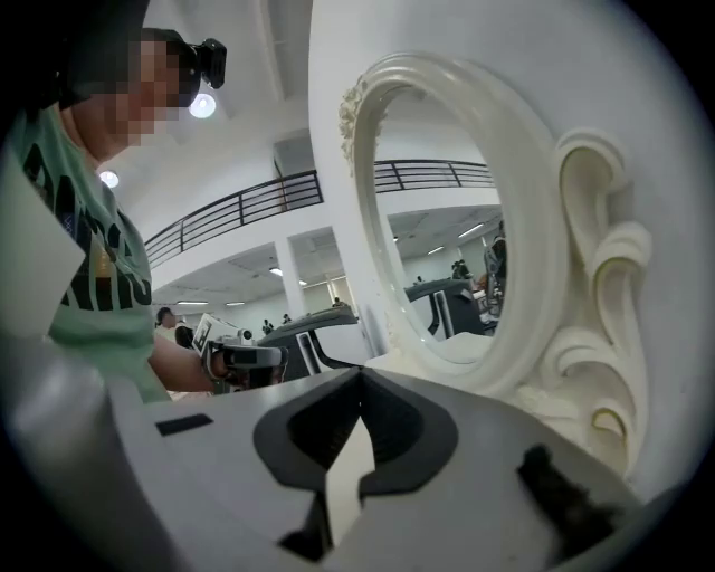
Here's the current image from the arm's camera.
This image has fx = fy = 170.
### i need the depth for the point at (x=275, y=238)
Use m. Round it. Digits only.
2.6

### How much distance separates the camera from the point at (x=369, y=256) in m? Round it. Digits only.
0.6

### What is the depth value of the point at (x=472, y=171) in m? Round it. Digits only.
2.9

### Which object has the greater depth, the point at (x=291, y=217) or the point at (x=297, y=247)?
point at (x=297, y=247)

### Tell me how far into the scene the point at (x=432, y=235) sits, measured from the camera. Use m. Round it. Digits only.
3.5

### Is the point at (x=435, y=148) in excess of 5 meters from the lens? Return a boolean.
false

